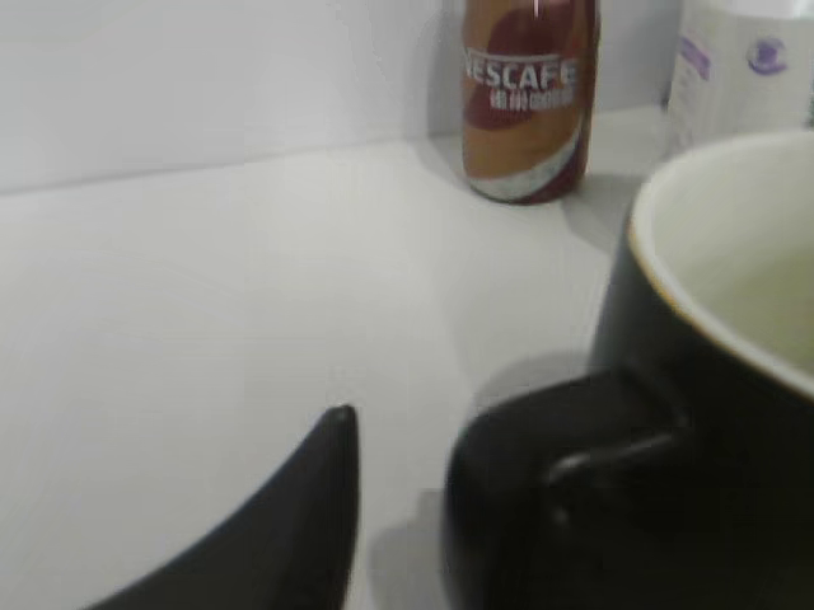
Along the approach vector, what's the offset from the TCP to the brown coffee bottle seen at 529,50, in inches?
6.2
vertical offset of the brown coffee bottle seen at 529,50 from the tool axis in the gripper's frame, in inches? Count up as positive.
2.9
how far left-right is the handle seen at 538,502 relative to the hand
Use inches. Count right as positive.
0.6
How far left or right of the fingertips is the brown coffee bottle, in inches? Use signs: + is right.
1.7
